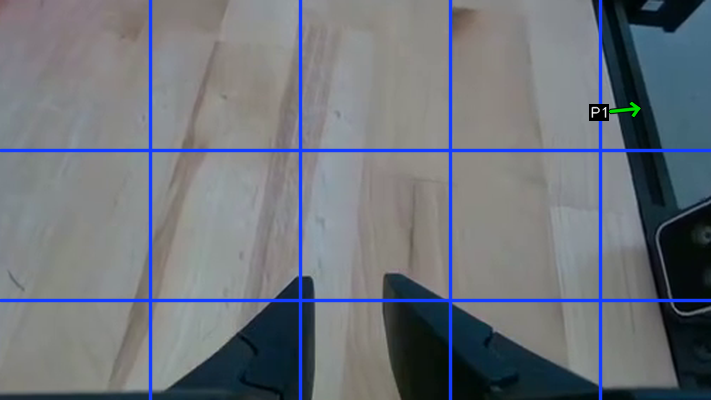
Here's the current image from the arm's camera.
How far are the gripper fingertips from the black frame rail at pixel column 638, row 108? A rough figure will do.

10 inches.

